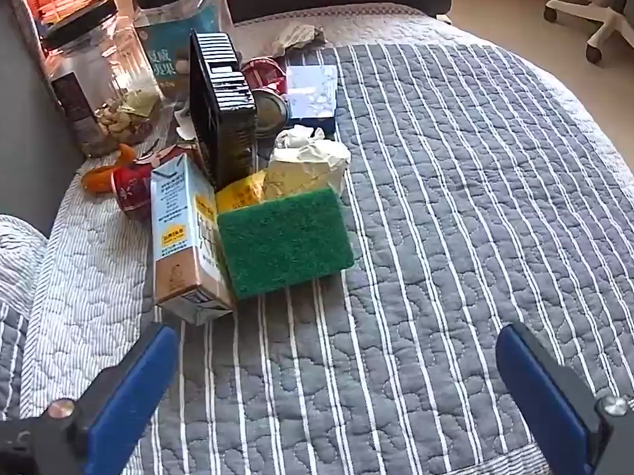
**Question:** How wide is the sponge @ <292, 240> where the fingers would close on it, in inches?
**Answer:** 2.3 in

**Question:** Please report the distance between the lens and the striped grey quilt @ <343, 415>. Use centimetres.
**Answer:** 22.5 cm

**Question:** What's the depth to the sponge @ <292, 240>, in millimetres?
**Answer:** 253 mm

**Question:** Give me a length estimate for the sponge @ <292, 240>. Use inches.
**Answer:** 3.3 in

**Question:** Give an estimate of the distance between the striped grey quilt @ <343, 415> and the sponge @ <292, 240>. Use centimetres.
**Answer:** 12.2 cm

